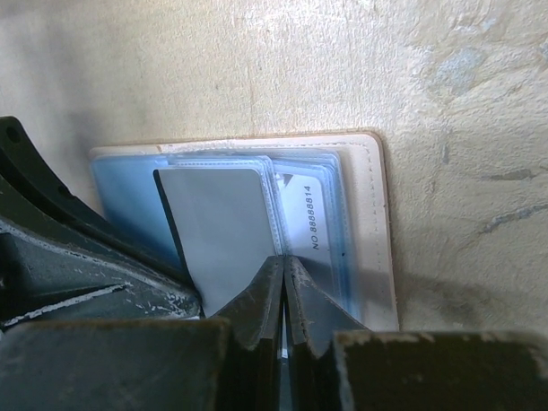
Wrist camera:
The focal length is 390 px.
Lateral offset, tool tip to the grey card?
left by 2.8 centimeters
